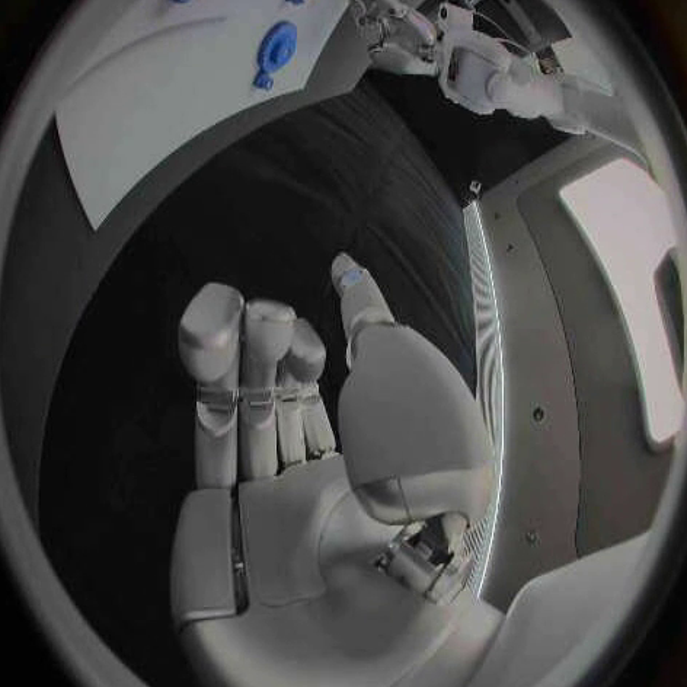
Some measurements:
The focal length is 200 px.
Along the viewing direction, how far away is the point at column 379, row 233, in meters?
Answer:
About 1.011 meters
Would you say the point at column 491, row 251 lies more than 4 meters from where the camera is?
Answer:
No
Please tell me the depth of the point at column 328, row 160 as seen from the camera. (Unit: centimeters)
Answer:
About 86.9 centimeters
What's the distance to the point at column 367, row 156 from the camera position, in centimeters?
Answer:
About 110.8 centimeters
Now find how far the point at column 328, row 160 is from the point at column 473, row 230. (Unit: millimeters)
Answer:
About 2426 millimeters
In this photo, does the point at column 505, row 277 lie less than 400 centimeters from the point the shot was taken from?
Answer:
Yes
